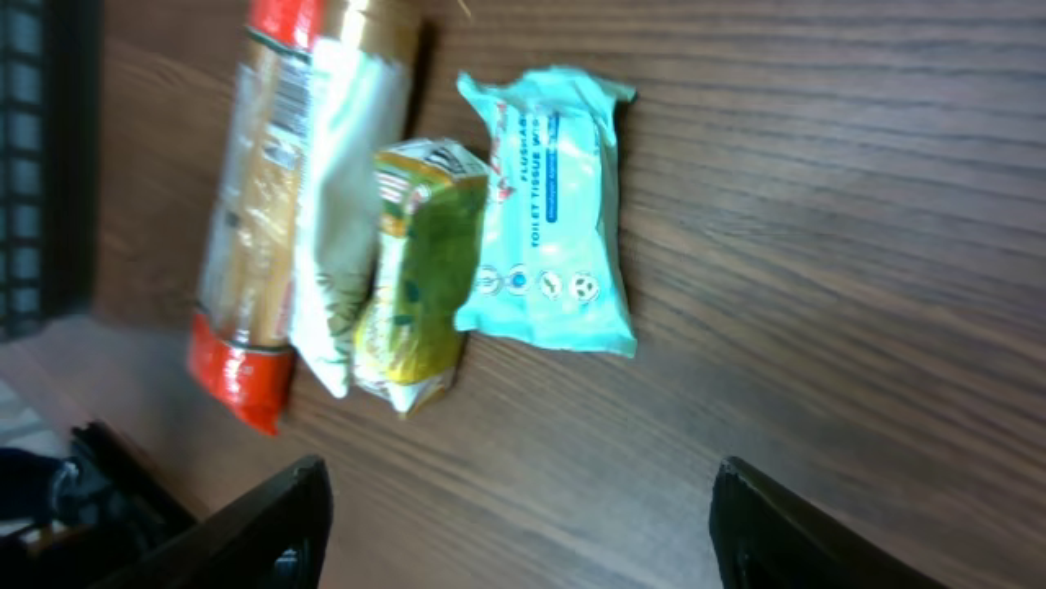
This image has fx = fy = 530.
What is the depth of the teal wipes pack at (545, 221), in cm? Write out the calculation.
Real span ≈ 12.2 cm
Endpoints: (544, 348), (548, 70)
Span in the image = √((548 - 544)² + (348 - 70)²) = 278 px
Depth = focal length · real span / span in the image = 530 · 12.2 / 278 = 23.3 cm
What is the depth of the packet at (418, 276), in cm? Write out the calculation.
Real span ≈ 13.5 cm
Endpoints: (403, 413), (434, 141)
Span in the image = √((434 - 403)² + (413 - 141)²) = 274 px
Depth = focal length · real span / span in the image = 530 · 13.5 / 274 = 26.1 cm
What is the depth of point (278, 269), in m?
0.321
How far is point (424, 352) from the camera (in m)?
0.264
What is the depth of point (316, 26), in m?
0.272
